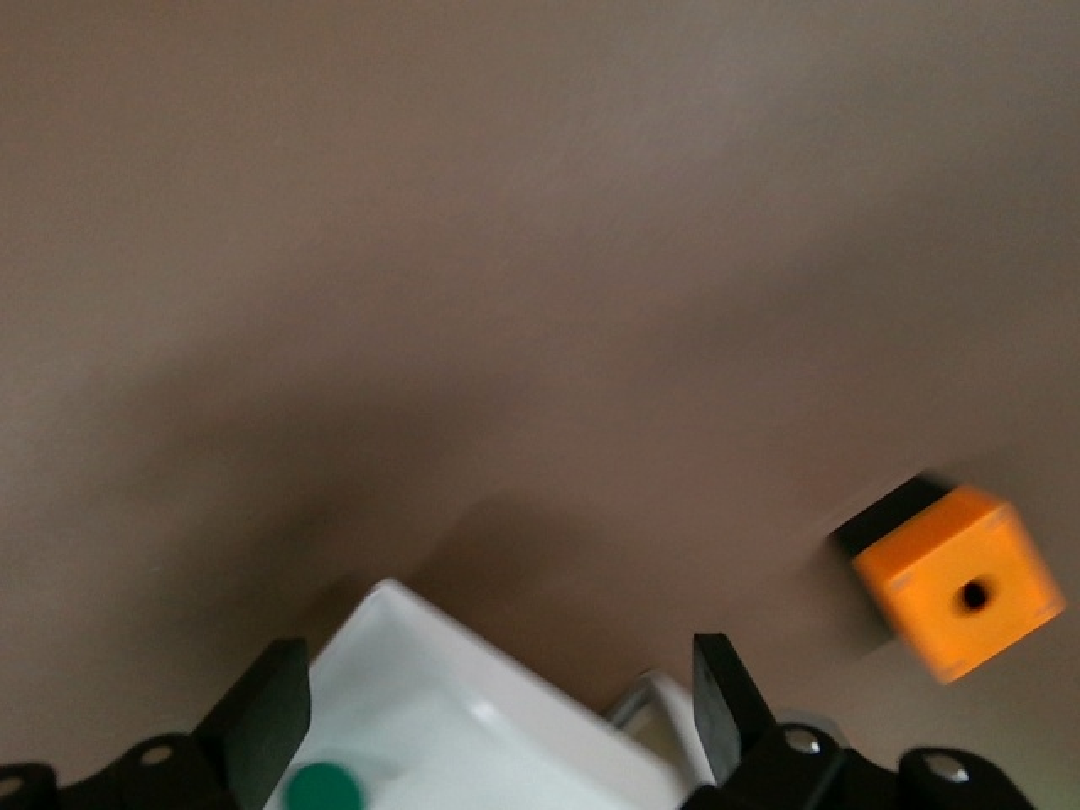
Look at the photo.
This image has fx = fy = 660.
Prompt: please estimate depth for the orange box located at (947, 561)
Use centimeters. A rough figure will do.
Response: Approx. 35cm.

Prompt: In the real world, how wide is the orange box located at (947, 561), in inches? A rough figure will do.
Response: Approx. 3in.

